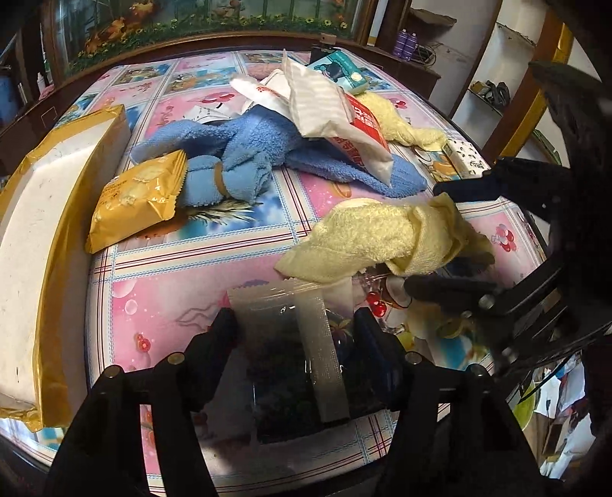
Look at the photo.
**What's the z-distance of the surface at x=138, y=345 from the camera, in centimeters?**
It's about 10 cm away.

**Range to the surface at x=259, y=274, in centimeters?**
I'd say 14 cm.

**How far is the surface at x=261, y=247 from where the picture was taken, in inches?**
6 in or so.

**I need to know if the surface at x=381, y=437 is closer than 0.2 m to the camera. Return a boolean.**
true

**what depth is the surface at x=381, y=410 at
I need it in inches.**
It's 4 in away.

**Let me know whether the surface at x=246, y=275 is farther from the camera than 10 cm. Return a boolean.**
true

